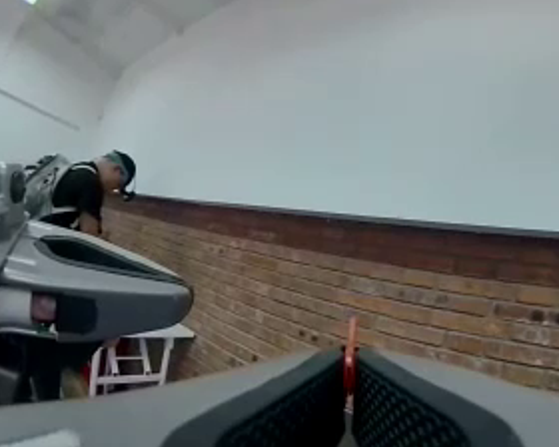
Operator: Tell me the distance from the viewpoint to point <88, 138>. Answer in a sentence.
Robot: The camera is 359.2 cm from point <88, 138>.
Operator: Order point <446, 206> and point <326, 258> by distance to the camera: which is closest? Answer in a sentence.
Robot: Pretty sure it's point <446, 206>.
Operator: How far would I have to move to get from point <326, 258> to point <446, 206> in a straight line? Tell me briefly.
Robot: Roughly 50.4 cm.
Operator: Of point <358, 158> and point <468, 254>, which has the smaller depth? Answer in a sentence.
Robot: Point <468, 254> is in front.
